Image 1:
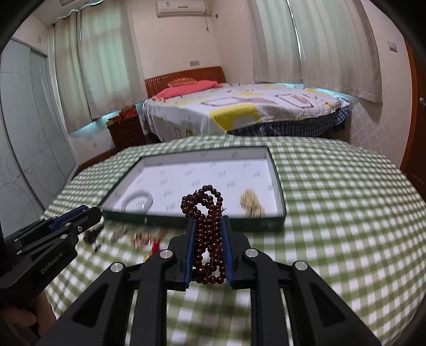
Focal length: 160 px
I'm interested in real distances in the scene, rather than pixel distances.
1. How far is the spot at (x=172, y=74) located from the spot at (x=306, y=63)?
My estimate is 191.5 centimetres.
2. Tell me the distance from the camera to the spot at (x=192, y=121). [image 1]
Maybe 67.8 centimetres.
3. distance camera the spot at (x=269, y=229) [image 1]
Close to 20.1 centimetres.
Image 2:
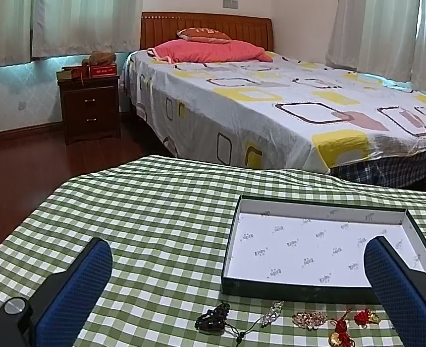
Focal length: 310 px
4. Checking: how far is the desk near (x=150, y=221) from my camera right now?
Roughly 52.2 centimetres.
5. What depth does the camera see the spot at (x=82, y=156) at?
191.2 centimetres from the camera.
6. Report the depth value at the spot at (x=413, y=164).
Maybe 98.9 centimetres.
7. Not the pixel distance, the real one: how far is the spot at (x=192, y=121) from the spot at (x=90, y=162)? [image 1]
About 225.5 centimetres apart.
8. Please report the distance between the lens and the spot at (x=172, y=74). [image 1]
209.2 centimetres from the camera.
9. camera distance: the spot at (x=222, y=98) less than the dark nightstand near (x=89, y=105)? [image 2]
yes
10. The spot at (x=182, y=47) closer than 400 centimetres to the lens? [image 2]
yes
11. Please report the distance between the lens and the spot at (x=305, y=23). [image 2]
It's about 242.3 centimetres away.
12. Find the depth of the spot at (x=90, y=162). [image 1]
207.5 centimetres from the camera.
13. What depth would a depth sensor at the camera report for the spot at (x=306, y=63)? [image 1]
Maybe 106.2 centimetres.
